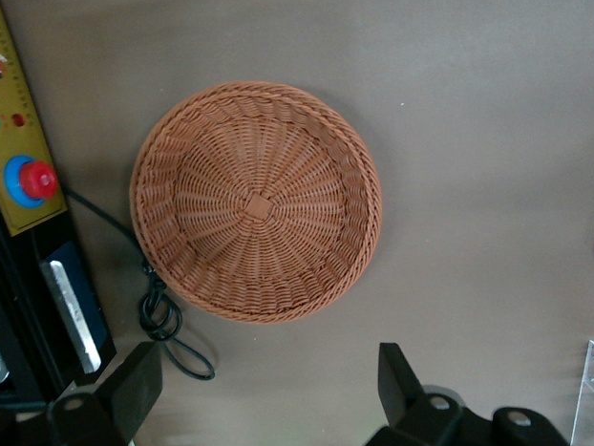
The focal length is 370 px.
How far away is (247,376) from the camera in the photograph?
0.577 metres

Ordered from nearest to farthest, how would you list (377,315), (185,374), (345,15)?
(345,15), (377,315), (185,374)

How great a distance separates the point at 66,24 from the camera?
16.71 inches

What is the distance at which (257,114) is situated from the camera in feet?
1.404

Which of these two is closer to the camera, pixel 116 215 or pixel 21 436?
pixel 21 436

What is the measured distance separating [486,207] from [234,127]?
0.335 metres

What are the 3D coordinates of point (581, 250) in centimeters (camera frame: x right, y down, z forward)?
(38.3, 3.8, 49.2)

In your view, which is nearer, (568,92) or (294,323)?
(568,92)

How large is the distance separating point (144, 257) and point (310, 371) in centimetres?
30.2

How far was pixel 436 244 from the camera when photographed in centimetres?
49.5

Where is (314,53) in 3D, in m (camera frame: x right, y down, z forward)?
(0.020, -0.193, 0.424)

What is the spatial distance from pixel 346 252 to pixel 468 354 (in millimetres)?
271

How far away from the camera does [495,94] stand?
1.417ft

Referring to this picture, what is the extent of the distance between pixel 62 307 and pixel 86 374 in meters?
0.099

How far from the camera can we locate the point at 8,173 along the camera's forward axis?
390 millimetres

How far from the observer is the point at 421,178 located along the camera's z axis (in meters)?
0.467

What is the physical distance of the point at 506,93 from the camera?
43.1 cm

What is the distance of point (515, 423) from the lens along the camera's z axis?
9.2cm

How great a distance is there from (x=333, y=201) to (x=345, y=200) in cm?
1.5

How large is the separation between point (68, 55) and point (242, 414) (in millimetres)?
564

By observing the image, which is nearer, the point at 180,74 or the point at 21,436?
the point at 21,436

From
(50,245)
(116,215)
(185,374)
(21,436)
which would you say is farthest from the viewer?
(185,374)

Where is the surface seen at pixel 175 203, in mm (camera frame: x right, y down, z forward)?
(-155, -24, 474)
